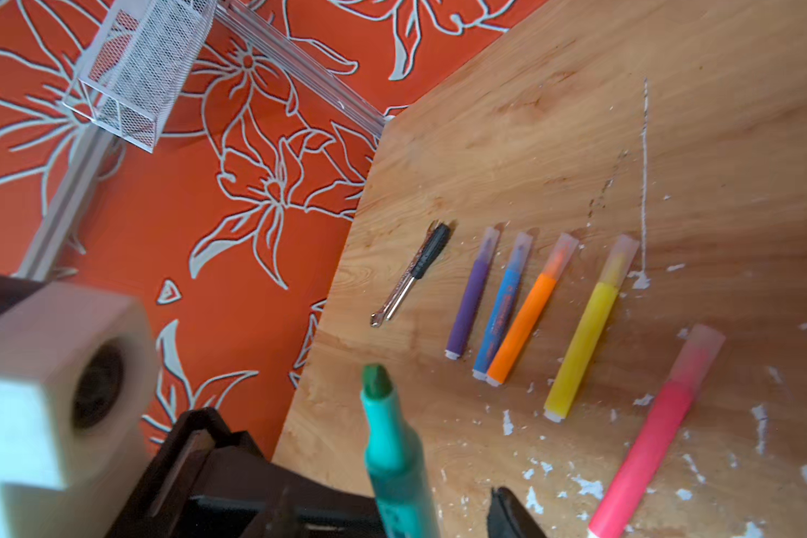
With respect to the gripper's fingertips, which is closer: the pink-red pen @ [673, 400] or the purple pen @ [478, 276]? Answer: pink-red pen
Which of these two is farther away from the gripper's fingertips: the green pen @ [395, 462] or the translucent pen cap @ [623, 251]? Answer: translucent pen cap
